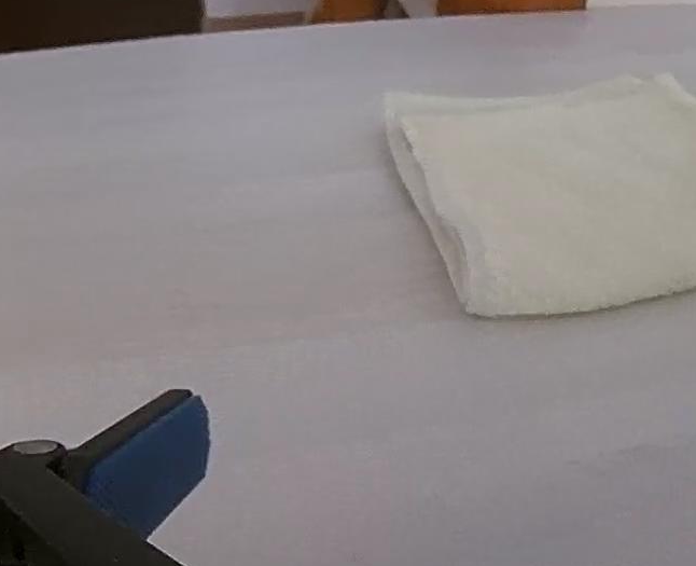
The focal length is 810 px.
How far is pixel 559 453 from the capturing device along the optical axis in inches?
8.51

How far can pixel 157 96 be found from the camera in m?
0.393

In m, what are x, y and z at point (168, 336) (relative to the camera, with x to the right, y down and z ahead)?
(-0.058, 0.018, 0.257)

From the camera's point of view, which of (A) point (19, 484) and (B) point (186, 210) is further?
(B) point (186, 210)

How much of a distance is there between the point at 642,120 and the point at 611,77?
2.85 inches

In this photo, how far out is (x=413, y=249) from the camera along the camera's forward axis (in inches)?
11.50

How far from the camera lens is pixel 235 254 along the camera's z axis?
0.956 ft

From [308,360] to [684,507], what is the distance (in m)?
0.119

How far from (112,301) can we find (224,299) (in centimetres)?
4.0

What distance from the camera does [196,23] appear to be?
6.909 feet

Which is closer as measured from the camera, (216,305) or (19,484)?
(19,484)

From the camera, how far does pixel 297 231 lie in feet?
0.991

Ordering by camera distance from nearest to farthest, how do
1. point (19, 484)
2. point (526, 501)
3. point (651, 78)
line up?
point (19, 484), point (526, 501), point (651, 78)

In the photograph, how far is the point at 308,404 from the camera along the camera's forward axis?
0.234m

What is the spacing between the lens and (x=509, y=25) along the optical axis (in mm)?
473

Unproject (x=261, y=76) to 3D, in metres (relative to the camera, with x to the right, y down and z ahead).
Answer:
(-0.047, -0.108, 0.415)

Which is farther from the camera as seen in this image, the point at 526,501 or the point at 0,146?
the point at 0,146

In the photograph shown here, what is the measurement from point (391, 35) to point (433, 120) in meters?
0.119

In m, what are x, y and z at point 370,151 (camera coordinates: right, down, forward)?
(0.009, -0.058, 0.351)

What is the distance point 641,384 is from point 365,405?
0.277 ft

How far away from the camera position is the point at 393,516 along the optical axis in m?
0.202

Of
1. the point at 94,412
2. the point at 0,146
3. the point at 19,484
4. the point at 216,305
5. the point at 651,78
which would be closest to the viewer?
the point at 19,484
